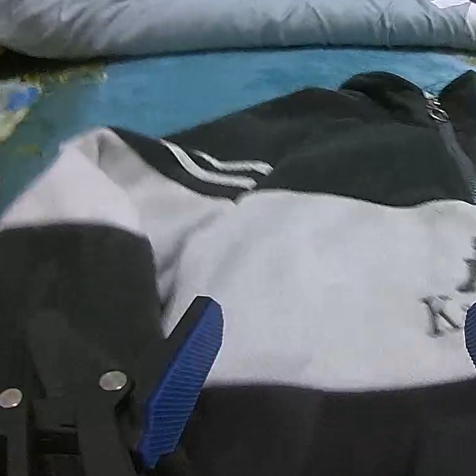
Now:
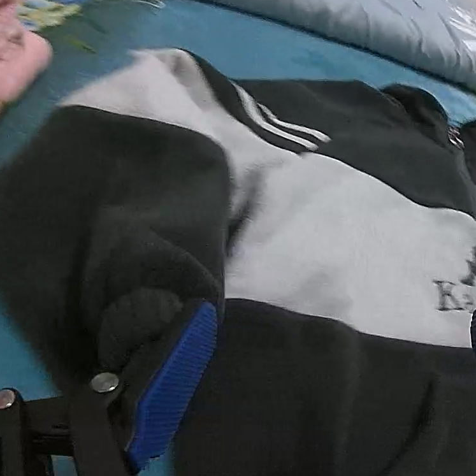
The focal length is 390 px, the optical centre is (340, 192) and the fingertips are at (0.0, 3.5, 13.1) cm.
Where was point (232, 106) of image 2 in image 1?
[166, 167]
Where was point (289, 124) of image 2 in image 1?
[232, 164]
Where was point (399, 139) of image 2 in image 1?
[368, 137]
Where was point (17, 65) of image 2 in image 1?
out of view
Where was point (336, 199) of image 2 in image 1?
[286, 237]
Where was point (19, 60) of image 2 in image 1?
out of view
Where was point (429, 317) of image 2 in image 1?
[416, 349]
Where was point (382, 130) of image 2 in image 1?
[345, 133]
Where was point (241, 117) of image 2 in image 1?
[176, 176]
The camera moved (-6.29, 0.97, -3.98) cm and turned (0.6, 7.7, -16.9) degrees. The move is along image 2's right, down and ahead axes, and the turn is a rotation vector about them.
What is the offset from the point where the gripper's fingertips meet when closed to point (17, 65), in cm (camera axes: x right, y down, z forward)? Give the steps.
Match in image 1: out of view, so can't triangulate
Depth by eye ≈ 19.1 cm
Right of the camera ≈ -22.5 cm
Down from the camera ≈ -8.9 cm
Offset = (right, down, depth) - fingertips = (-22.5, -8.9, 19.1) - (0.0, 3.5, 13.1) = (-22.5, -12.4, 6.0) cm
Between the fingers? no
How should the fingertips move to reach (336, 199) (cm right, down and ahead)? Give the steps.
Match in image 1: (286, 237)
Lens distortion: small
Without the rotation = (286, 237) rotated by (-0.6, -7.7, 16.9) degrees = (220, 216)
Shift in x = 220 - 336 = -116 px
Pixels from centre = 220 - 340 = -120 px
Depth = (focal length × move right - pixels from centre × move ahead) / shift = (390 × (-6.29) - (-120) × (-3.98)) / (-116) = (-2453.1 - 477.6) / (-116) = -2930.7 / (-116) = 25.3 cm
Right of the camera = (x - centre x) × depth / focal length = (336 - 340) × 25.3 / 390 = -0.3 cm
Down from the camera = (y - centre y) × depth / focal length = (199 - 192) × 25.3 / 390 = 0.5 cm
Offset = (right, down, depth) - fingertips = (-0.3, 0.5, 25.3) - (0.0, 3.5, 13.1) = (-0.3, -3.0, 12.2) cm
Between the fingers? no
